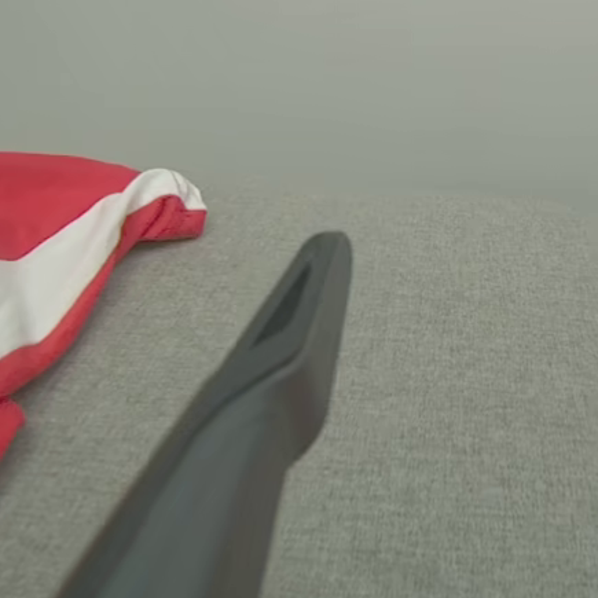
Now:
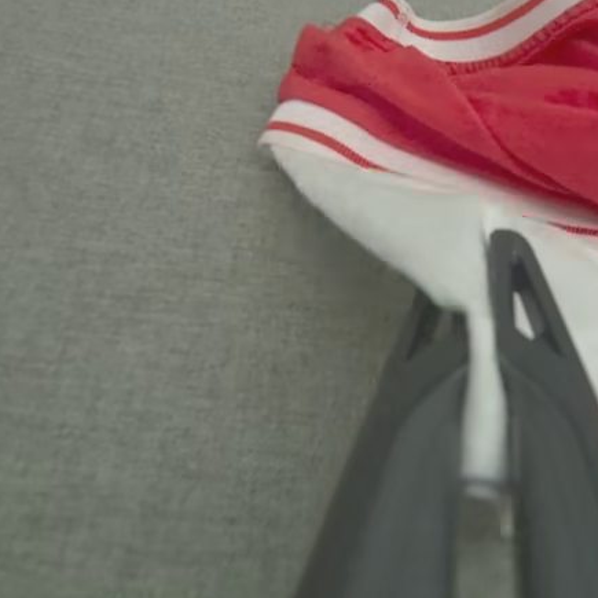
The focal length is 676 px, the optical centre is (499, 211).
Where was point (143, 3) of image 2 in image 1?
[374, 357]
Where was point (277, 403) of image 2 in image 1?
out of view
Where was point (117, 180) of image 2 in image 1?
out of view
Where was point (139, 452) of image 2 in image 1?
out of view
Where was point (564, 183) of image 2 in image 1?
out of view
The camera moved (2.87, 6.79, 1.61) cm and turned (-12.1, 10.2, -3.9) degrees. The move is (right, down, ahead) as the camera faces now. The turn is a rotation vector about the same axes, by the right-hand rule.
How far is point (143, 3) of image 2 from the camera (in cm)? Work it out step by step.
Match in image 1: (374, 357)
Lens distortion: small
Corrected for the turn = (374, 357) rotated by (12.1, -10.2, 3.9) degrees = (243, 202)
Disparity in y = 202 - 3 = 199 px
Pixels from centre = 202 - 211 = -9 px
Depth = (focal length · move down - pixels from centre · move ahead) / disparity = (676 · 6.79 - (-9) · 1.61) / 199 = (4590.04 - (-14.49)) / 199 = 4604.53 / 199 = 23.1 cm
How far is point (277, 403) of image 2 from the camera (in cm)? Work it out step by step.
Match in image 1: out of view, so can't triangulate
Depth by eye ≈ 13.6 cm
